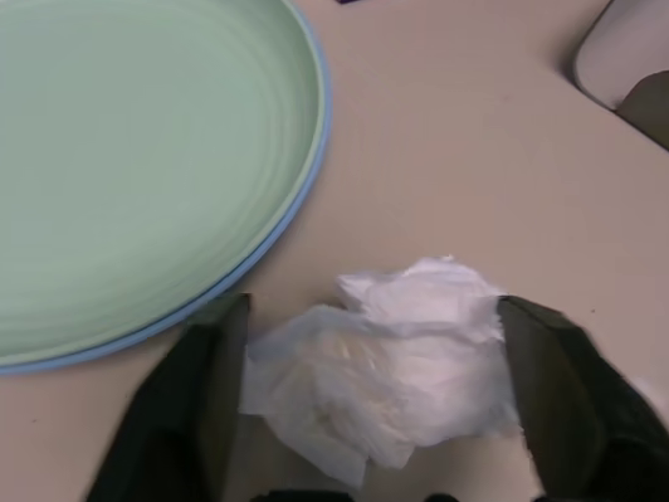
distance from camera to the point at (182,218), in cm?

17.7 cm

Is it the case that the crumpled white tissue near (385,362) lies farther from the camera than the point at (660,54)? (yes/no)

no

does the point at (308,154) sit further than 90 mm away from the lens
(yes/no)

yes

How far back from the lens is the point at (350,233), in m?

0.183 m

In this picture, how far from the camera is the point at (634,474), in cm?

7.4 cm

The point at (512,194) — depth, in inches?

7.5 in

